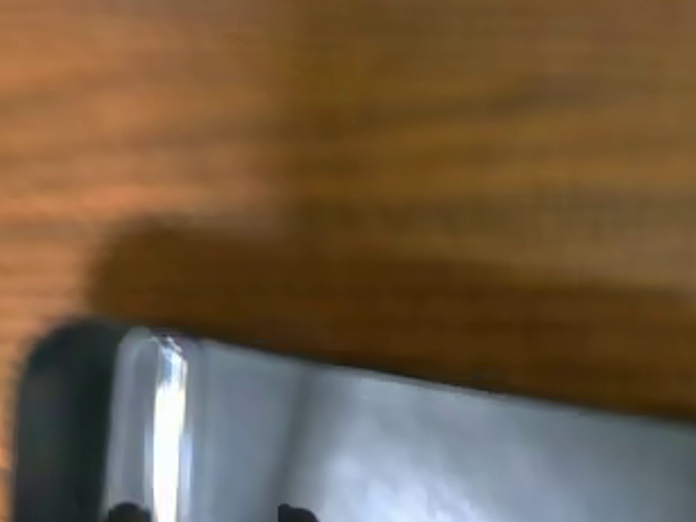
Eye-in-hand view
Measured from the camera, the point at (118, 279) is 20.8 cm away.
Measured from the camera, the tray seen at (514, 520) is 19.5 cm away.
Measured from the camera, the point at (28, 145) is 21.0 cm away.
Measured from the camera, the point at (473, 477) is 19.6 cm away.
